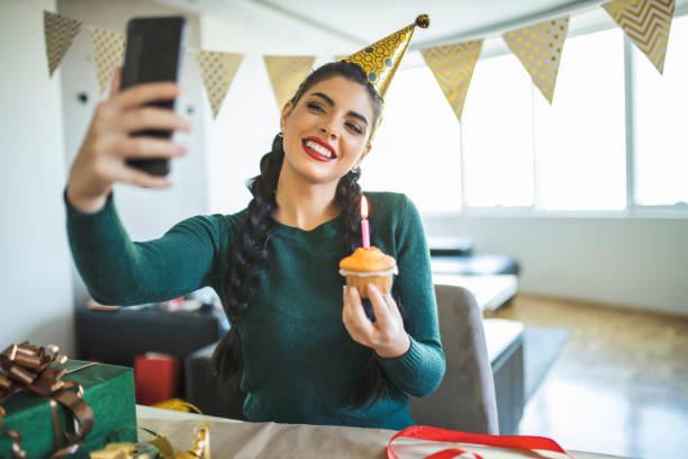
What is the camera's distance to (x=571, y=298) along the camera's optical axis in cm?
518

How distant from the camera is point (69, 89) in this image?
11.2 feet

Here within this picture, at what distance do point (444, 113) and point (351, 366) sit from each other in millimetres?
5839

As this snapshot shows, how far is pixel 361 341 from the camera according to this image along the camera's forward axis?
79cm

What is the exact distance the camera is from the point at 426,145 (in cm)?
666

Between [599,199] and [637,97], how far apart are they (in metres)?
1.08

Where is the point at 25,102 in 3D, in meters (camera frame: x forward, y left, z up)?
(3.07, 2.09, 0.83)

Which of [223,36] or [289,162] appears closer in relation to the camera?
[289,162]

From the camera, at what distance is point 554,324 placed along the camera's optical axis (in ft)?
14.0

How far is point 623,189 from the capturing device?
15.8 feet

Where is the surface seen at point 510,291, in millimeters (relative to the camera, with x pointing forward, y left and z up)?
(3359, -1201, -449)

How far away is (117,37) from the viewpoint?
230 centimetres

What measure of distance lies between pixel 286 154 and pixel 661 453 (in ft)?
7.41

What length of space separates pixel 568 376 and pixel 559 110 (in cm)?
321

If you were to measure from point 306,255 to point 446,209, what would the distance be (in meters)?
5.65

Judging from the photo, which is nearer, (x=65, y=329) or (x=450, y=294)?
(x=450, y=294)

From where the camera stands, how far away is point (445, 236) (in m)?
6.42

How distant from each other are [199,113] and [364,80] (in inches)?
135

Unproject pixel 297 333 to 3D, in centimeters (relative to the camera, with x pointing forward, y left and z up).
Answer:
(107, 11, -24)

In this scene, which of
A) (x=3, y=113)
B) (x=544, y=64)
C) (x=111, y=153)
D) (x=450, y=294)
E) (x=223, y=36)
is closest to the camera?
(x=111, y=153)

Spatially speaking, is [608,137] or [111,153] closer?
[111,153]

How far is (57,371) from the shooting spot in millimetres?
688

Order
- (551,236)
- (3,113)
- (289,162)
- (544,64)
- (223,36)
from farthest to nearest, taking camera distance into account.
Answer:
(551,236)
(223,36)
(3,113)
(544,64)
(289,162)
